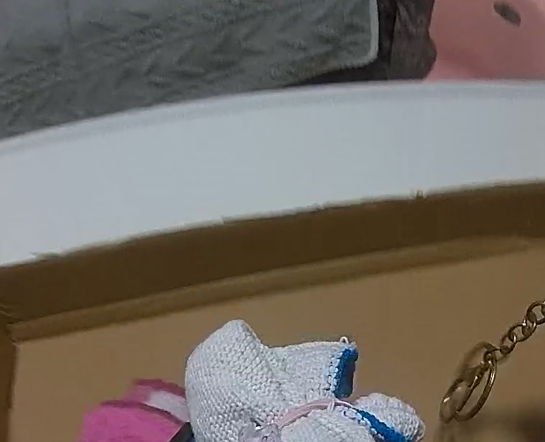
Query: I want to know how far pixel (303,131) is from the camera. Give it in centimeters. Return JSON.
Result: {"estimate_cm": 37.5}
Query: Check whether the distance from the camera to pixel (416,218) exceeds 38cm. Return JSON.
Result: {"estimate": false}
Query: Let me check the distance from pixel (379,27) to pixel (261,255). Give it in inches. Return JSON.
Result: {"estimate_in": 35.4}
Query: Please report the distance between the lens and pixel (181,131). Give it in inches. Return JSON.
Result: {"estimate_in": 15.2}
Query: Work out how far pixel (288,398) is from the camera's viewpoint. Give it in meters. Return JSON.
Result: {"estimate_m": 0.118}
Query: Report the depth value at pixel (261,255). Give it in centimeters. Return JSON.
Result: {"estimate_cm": 25.3}
